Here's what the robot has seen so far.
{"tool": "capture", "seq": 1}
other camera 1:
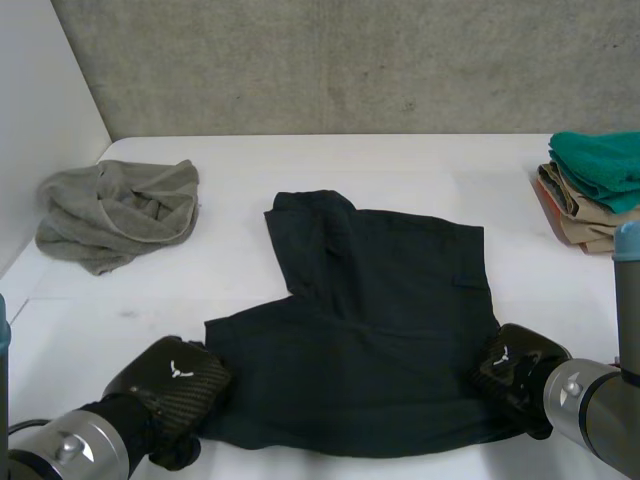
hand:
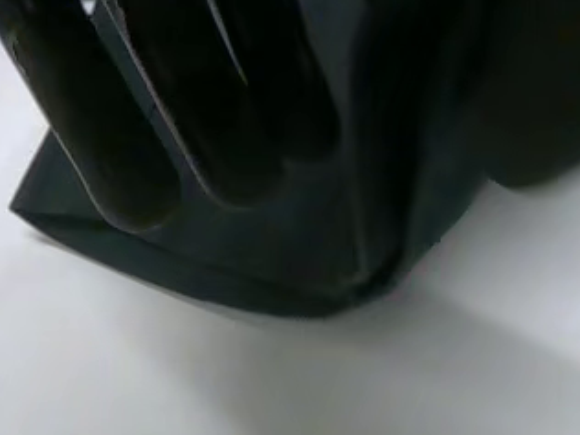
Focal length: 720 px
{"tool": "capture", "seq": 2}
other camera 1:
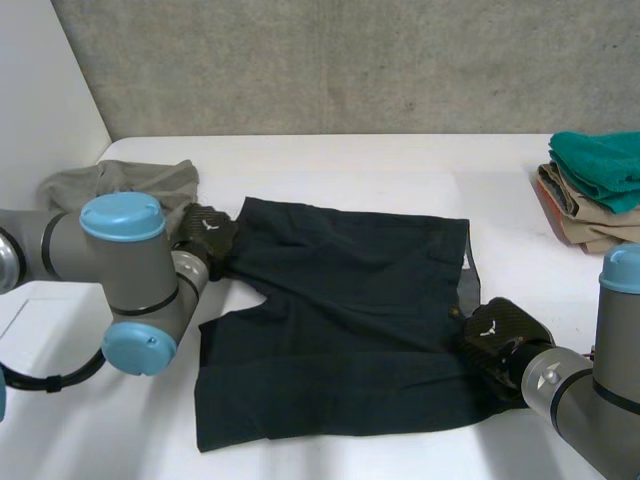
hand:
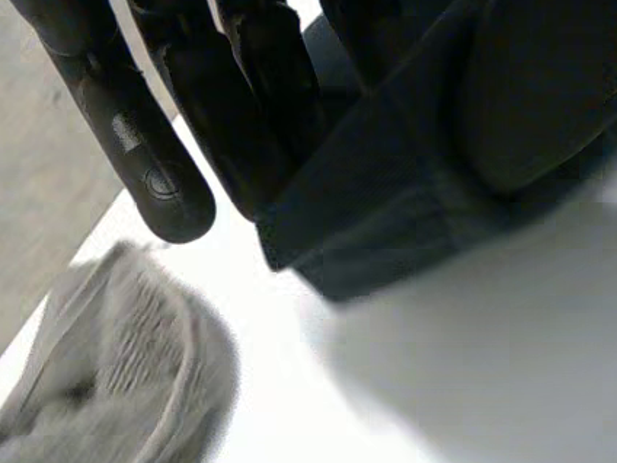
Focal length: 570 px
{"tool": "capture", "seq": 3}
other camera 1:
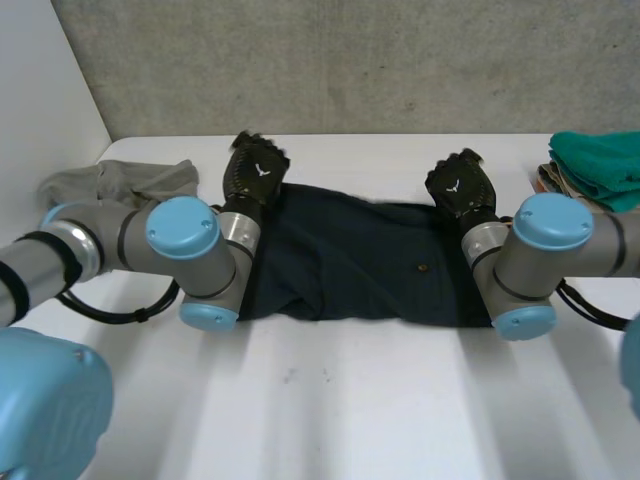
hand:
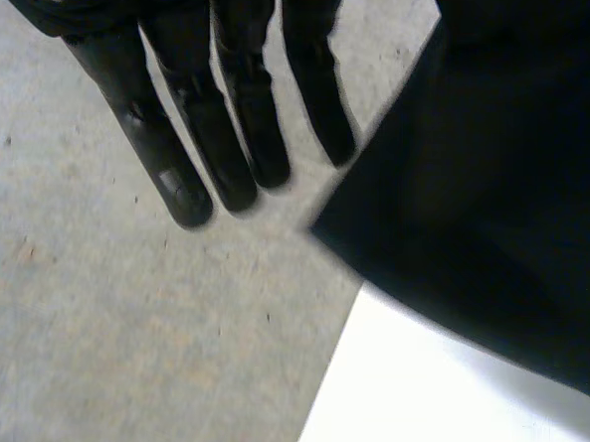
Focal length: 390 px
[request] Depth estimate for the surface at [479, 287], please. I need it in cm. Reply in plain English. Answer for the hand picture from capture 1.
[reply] Maybe 20.9cm.
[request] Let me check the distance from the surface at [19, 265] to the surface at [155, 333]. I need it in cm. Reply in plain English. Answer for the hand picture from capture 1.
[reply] About 7.7cm.
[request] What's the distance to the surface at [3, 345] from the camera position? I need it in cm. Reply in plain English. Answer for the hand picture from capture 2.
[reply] Roughly 57.9cm from the viewpoint.
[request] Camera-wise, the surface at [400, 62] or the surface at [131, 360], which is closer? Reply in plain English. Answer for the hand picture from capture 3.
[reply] The surface at [131, 360] is nearer.
